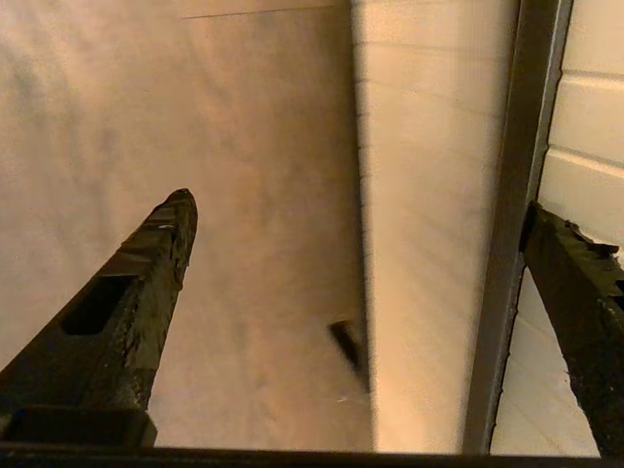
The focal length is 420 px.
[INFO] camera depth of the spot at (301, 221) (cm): 42.0
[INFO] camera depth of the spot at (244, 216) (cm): 39.8
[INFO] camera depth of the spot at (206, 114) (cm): 34.9
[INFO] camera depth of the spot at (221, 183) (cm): 37.7
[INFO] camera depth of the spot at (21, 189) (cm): 32.8
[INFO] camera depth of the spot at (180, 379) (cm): 45.3
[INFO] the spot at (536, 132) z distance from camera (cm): 15.1
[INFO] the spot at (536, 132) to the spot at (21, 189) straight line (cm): 35.4
